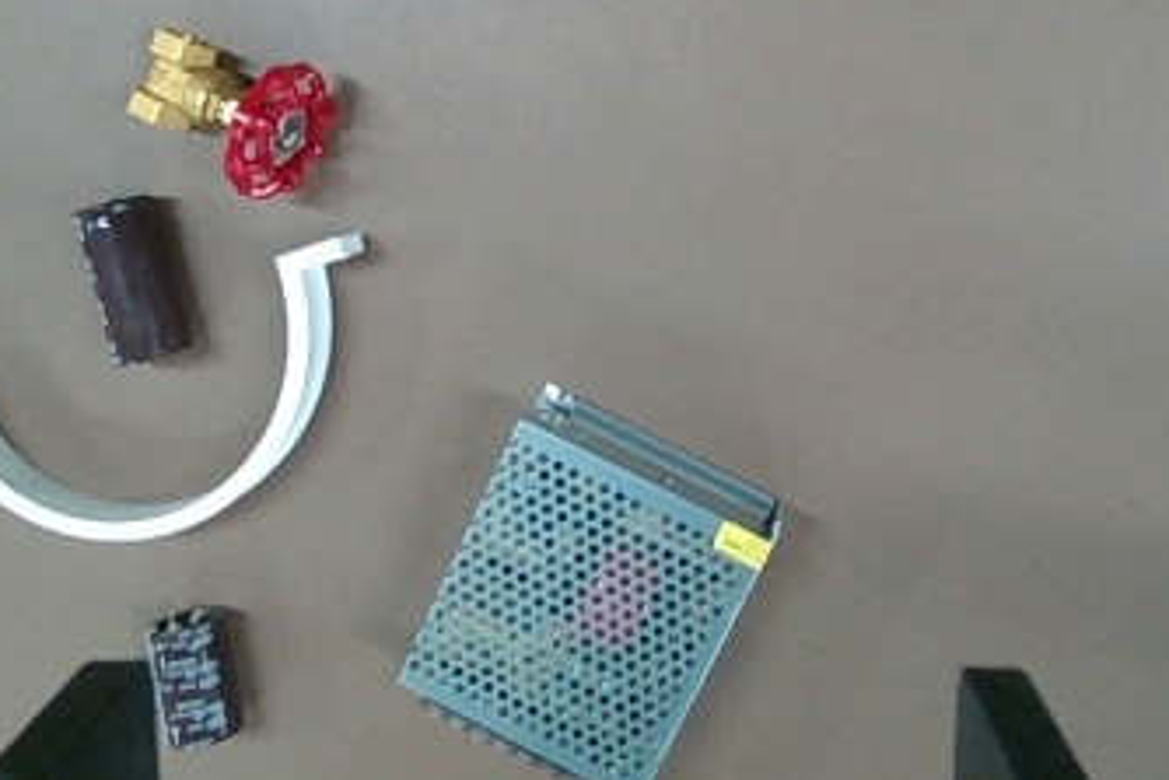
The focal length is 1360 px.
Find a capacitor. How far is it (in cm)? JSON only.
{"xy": [141, 278], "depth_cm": 50.3}
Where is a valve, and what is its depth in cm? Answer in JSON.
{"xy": [236, 110], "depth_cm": 47.0}
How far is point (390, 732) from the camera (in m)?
0.532
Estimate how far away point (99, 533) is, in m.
0.515
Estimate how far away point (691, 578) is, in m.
0.474
